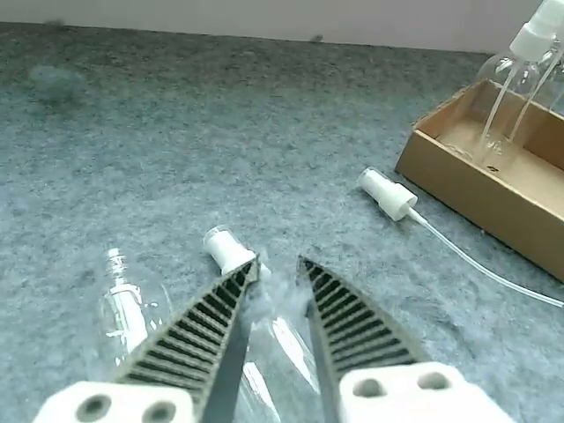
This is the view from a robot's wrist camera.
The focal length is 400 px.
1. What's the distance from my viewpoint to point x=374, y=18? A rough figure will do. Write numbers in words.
Forty-six centimetres
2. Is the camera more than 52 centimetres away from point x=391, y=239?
No
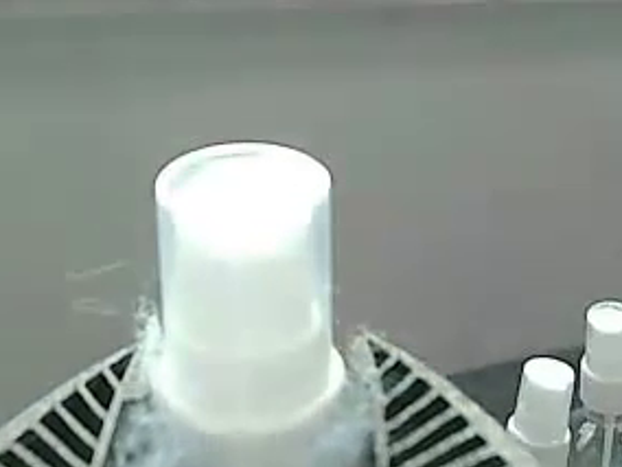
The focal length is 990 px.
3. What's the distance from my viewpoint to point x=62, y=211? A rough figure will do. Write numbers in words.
Forty-eight centimetres
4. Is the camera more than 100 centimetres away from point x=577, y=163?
No
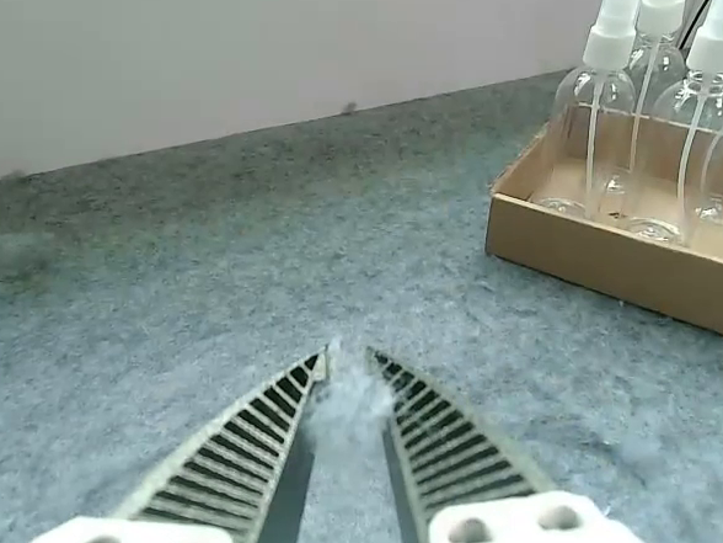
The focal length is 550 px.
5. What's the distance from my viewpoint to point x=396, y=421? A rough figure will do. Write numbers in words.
Eleven centimetres
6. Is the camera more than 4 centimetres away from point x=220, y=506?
Yes
